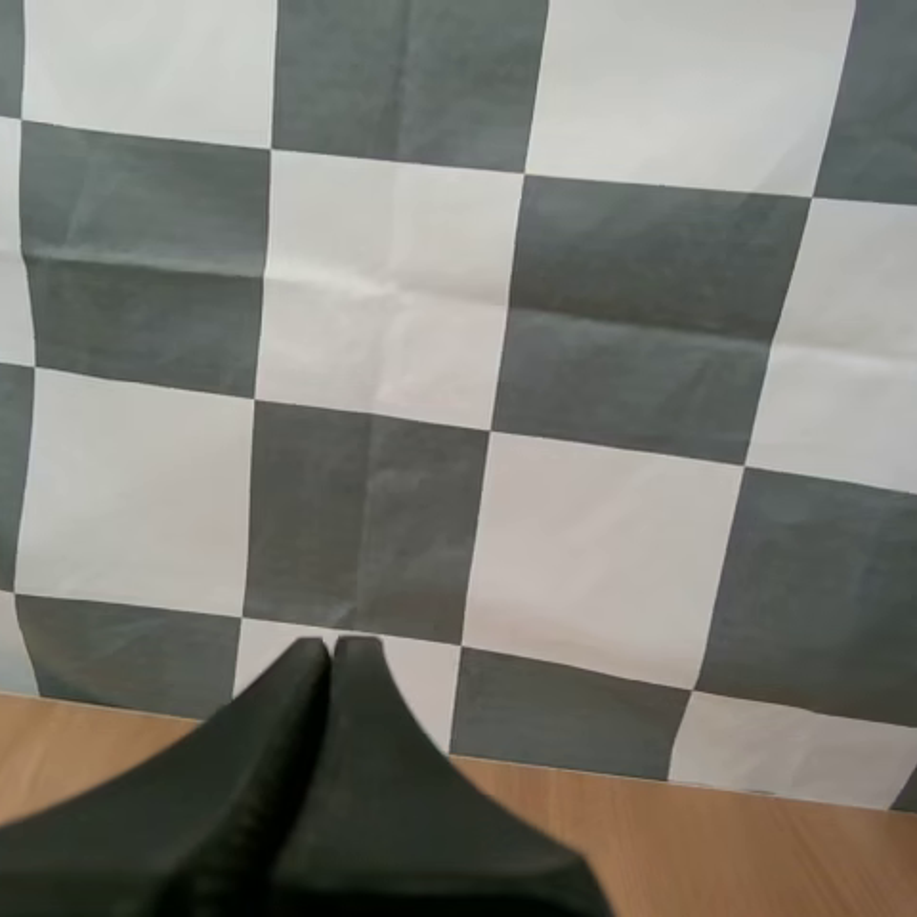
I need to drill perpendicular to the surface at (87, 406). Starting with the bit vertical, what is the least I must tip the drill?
Roughly 79°

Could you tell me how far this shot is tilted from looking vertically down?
Roughly 69°

